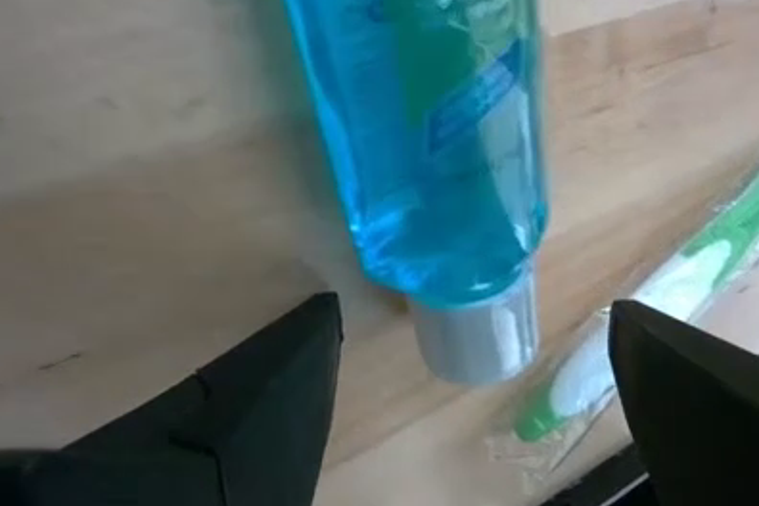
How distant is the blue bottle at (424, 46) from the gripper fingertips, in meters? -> 0.053 m
